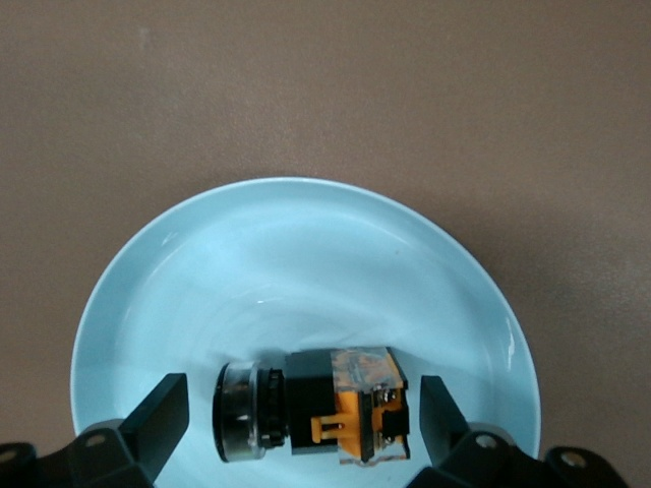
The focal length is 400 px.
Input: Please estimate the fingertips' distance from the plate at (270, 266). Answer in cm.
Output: 5.7 cm
